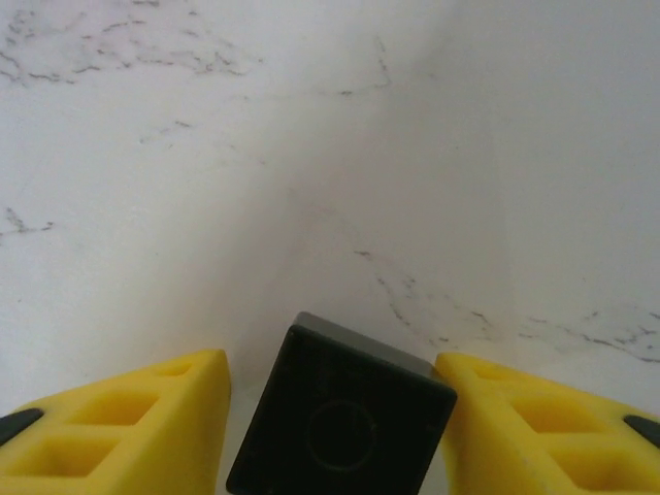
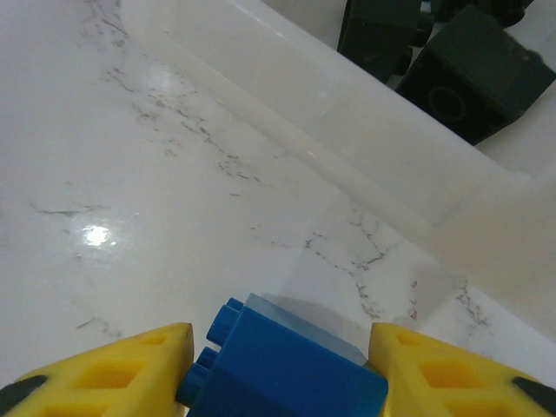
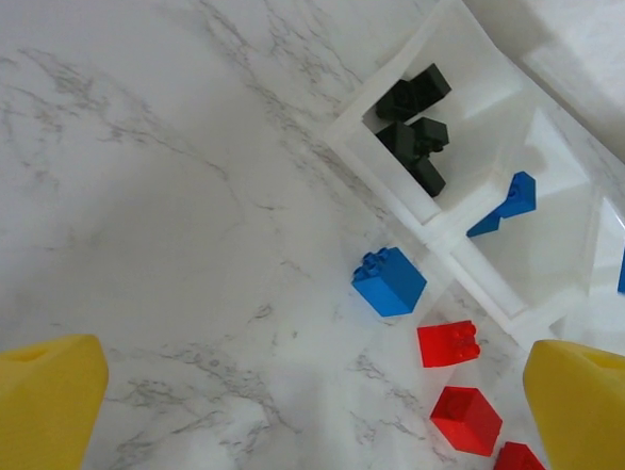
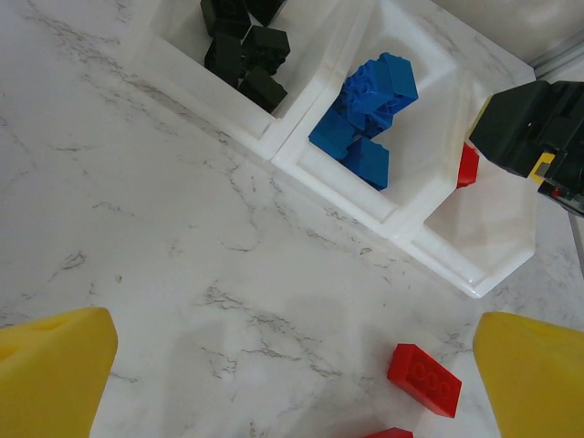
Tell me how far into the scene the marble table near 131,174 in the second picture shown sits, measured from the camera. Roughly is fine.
Estimated at 12 cm.
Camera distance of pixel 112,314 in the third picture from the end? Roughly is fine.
11 cm.
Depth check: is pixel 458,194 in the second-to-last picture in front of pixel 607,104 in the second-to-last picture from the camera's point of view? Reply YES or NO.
YES
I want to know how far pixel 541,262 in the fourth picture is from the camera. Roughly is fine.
Depth: 47 cm.
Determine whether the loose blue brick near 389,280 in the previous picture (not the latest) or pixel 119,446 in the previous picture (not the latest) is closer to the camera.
Should be pixel 119,446 in the previous picture (not the latest).
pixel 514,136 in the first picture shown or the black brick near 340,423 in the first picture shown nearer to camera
The black brick near 340,423 in the first picture shown is nearer.
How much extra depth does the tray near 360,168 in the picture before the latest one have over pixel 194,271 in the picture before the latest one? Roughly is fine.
By about 6 cm.
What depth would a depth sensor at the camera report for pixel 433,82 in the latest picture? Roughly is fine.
I'd estimate 35 cm.
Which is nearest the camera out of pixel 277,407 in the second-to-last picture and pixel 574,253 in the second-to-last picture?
Going with pixel 277,407 in the second-to-last picture.
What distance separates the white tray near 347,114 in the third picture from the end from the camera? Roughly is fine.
Estimated at 8 cm.
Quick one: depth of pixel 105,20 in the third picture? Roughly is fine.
Roughly 26 cm.
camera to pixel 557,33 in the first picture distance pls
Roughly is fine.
Roughly 9 cm from the viewpoint.
